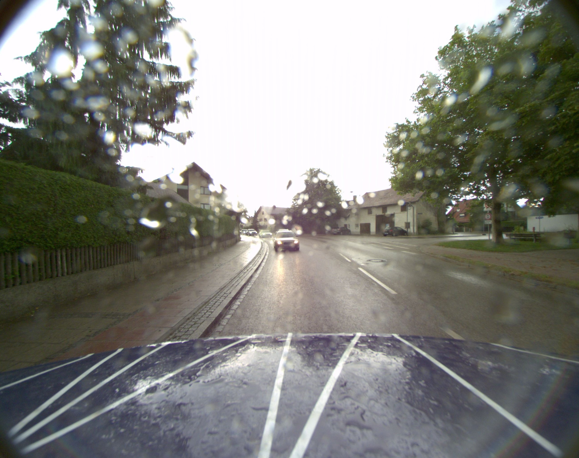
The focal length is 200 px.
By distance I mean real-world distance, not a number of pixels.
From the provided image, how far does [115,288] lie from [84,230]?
1669 mm

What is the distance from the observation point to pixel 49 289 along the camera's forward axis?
3.78m

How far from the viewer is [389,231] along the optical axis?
29.6 m

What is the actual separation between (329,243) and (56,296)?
744 inches

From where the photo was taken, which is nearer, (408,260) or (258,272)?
(258,272)

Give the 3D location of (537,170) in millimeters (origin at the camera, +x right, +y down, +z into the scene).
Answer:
(9476, -2343, 7798)

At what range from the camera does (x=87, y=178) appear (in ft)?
20.1

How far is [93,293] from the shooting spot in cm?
460

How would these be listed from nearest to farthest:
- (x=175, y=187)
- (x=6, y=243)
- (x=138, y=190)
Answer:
(x=6, y=243), (x=138, y=190), (x=175, y=187)

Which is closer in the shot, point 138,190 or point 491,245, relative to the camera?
point 138,190

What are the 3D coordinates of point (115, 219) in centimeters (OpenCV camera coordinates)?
(-447, -30, 520)

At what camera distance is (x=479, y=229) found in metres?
43.0

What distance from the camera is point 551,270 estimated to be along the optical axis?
630 cm

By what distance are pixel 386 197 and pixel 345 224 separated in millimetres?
10044

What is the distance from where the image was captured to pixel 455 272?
271 inches

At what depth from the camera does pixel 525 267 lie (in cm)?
688

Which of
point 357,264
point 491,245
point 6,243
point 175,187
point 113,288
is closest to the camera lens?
point 6,243

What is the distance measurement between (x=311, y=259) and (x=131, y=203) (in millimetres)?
7901

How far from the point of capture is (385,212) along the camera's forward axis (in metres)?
35.4

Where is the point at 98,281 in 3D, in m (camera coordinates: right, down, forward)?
(-4.48, 1.18, 4.75)

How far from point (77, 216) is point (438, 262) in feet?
38.0

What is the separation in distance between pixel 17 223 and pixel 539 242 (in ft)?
87.1

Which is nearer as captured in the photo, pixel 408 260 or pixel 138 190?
pixel 138 190
